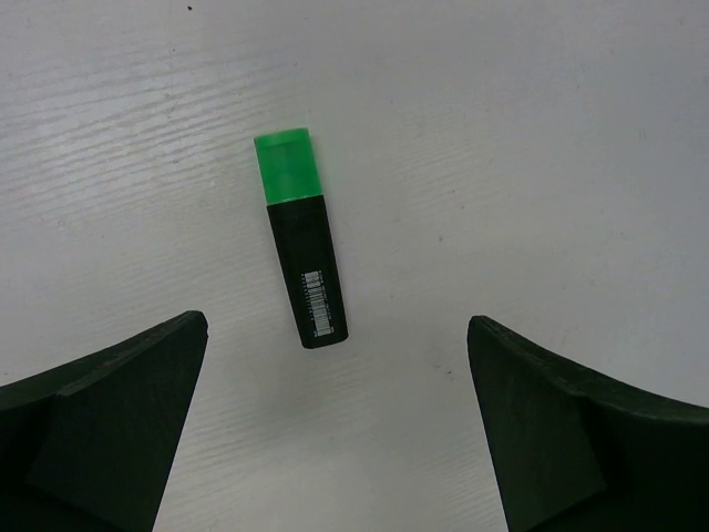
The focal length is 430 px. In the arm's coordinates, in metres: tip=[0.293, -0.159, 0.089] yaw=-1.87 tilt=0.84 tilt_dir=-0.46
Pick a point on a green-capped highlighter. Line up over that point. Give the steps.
Green-capped highlighter: at (284, 152)
Spot straight below the gripper: (317, 300)
Offset right in the image ~ -0.016 m
Offset up in the image ~ 0.069 m
Image right, in the arm's axes = (cos(yaw), sin(yaw)) = (cos(-1.87), sin(-1.87)) = (-0.295, -0.956)
Image up, in the arm's axes = (-sin(yaw), cos(yaw)) = (0.956, -0.295)
Move = offset right * image right + offset up * image up = -0.016 * (-0.295, -0.956) + 0.069 * (0.956, -0.295) = (0.071, -0.005) m
Target = tip + move = (0.293, -0.159) + (0.071, -0.005) = (0.364, -0.164) m
Length of the move = sqrt(0.071**2 + (-0.005)**2) = 0.071 m
Lined up before the move (within 0.02 m)? 0.071 >= 0.02, so no
